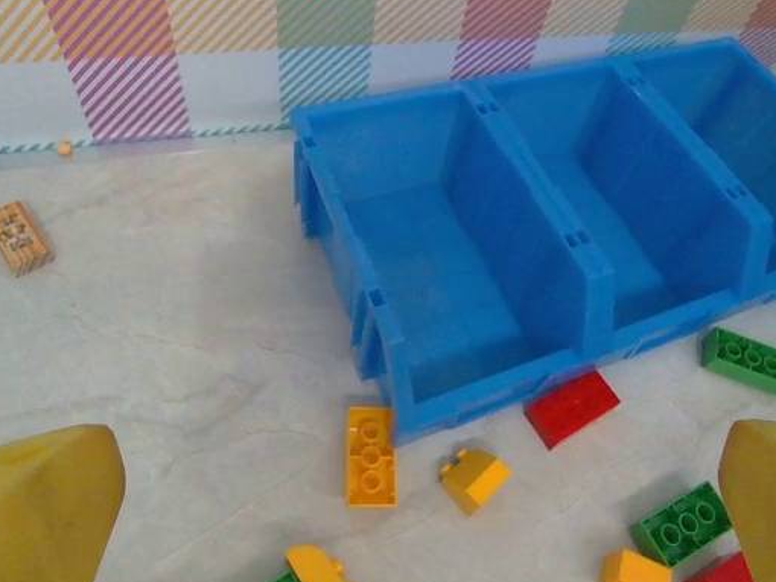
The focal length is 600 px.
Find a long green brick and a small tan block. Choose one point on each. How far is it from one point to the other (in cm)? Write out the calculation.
Long green brick: at (738, 357), depth ~ 47.8 cm
Small tan block: at (25, 250), depth ~ 45.0 cm
Offset across the image ~ 56.4 cm
Depth offset = 47.8 - 45.0 = 2.8 cm
Total distance = sqrt(offset across the image**2 + depth offset**2) = sqrt(56.4**2 + 2.8**2) = 56.5 cm
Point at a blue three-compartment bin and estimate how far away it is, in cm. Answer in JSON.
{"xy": [522, 227], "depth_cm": 44.4}
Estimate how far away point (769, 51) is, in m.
0.727
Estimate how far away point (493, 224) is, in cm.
48.2
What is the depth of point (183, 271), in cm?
47.5
